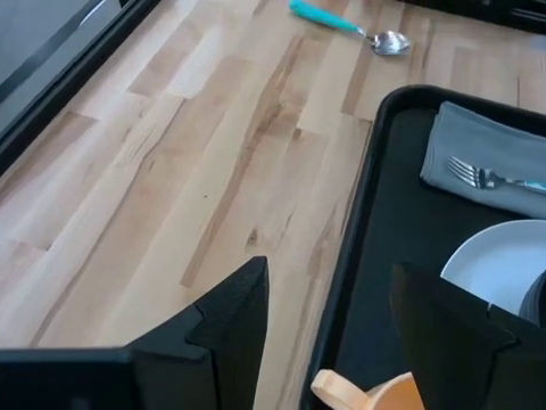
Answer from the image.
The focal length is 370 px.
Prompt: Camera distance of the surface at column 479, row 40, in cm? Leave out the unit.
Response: 55.6

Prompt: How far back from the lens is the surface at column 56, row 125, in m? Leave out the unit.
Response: 0.447

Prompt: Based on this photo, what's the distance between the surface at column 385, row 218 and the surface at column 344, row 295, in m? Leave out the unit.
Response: 0.102

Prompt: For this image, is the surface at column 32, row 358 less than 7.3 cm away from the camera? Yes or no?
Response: Yes

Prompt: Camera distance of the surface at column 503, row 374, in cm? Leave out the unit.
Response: 5.5

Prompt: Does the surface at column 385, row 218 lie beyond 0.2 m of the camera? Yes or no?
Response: Yes

